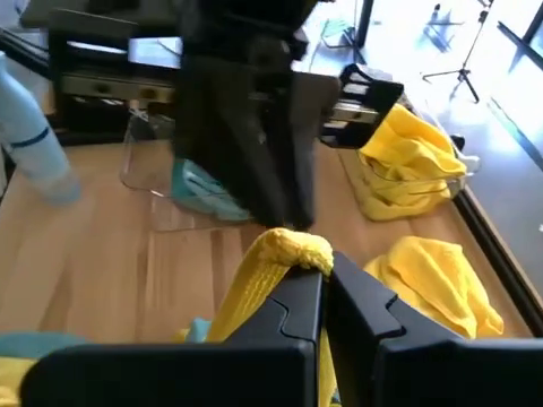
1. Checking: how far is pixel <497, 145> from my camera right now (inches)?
about 80.5 in
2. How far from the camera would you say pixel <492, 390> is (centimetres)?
about 3.4 cm
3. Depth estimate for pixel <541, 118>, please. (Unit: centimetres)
about 222.4 cm
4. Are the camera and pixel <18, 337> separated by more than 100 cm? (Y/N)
N
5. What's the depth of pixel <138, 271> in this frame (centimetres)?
about 51.4 cm
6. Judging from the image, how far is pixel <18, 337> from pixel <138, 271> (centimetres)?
about 14.7 cm
